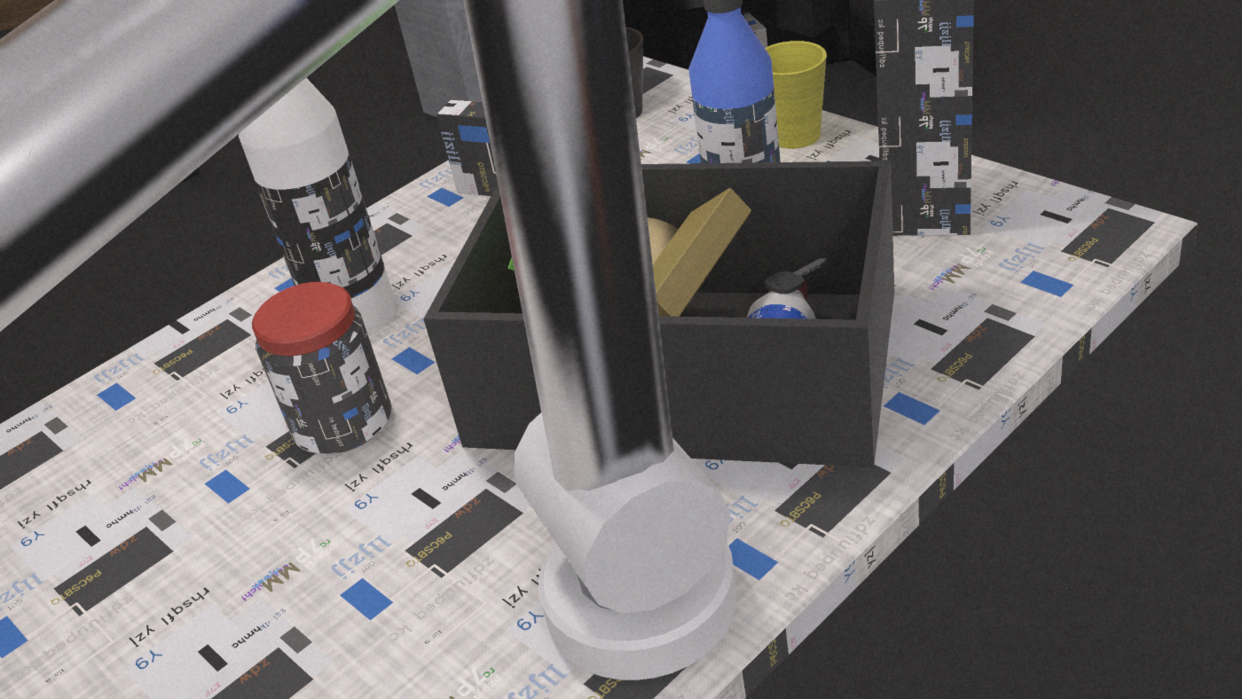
> Which is nearer in depth, the bottle at 318,200 or the cup at 797,91?
the bottle
> Given the jar at 321,367 and pixel 739,159, return the one farther from the camera.
pixel 739,159
> What's the camera depth reading for pixel 288,172? Measure in inches.
39.4 inches
